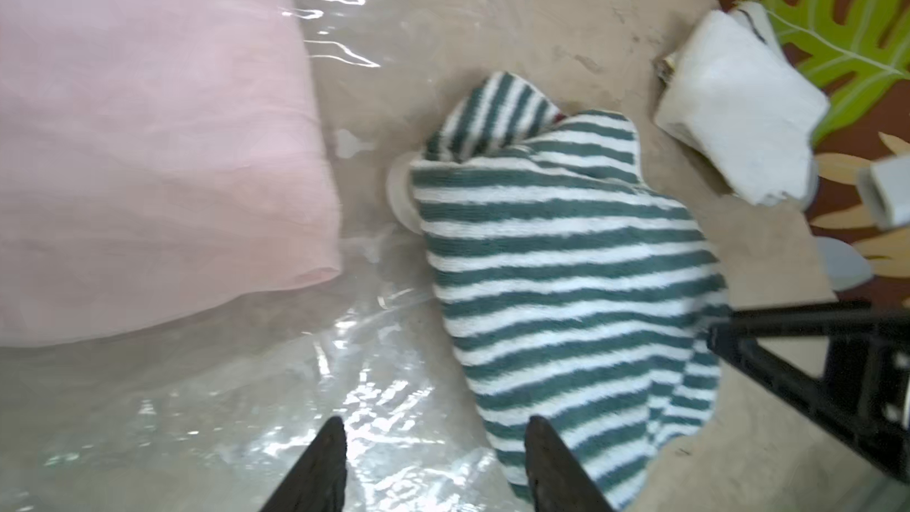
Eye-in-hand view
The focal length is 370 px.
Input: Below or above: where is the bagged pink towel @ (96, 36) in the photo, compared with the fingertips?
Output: above
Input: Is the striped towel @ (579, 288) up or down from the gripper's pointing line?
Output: down
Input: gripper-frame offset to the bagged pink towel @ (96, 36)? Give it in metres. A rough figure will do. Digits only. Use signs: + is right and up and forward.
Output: [-0.17, 0.08, 0.13]
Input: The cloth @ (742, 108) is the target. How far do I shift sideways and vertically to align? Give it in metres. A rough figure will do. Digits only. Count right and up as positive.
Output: [0.30, 0.02]
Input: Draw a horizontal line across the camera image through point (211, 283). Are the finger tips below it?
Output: yes
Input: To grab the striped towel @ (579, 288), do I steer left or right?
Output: right
